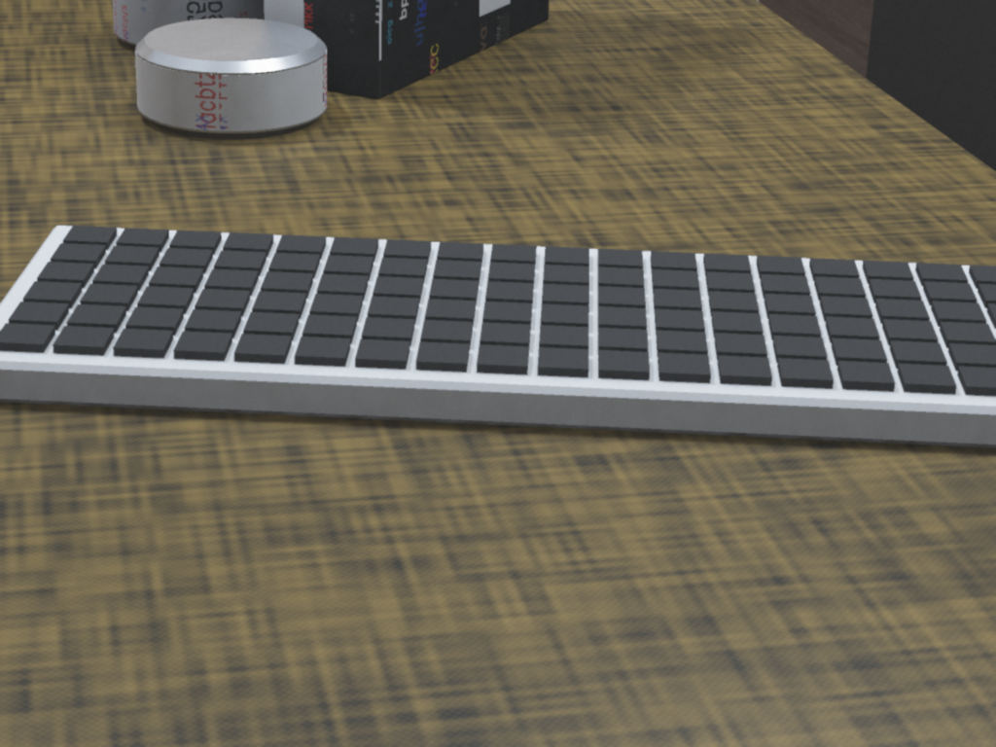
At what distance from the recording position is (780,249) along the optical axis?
2.667 feet

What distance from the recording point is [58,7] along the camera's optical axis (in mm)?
1131

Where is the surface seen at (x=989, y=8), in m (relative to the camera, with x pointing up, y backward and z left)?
(0.247, -1.427, -0.333)

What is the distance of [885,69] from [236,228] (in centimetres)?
90.1

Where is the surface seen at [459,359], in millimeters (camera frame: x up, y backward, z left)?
(4, -659, 12)

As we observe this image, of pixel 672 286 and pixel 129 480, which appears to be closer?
pixel 129 480

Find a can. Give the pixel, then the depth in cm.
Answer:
(231, 78), 90.6 cm

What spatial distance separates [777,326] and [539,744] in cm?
24.0

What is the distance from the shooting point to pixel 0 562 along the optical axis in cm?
56.5

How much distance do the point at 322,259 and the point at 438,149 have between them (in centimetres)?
18.4

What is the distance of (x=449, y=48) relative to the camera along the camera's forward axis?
103.9 cm

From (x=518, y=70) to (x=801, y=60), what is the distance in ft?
0.49

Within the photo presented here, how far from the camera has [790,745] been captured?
49.5cm

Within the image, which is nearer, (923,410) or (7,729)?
(7,729)

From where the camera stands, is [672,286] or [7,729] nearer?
[7,729]

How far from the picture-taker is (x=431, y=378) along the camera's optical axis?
2.139 feet

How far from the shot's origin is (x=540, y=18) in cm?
112.8

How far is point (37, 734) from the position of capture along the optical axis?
1.606ft
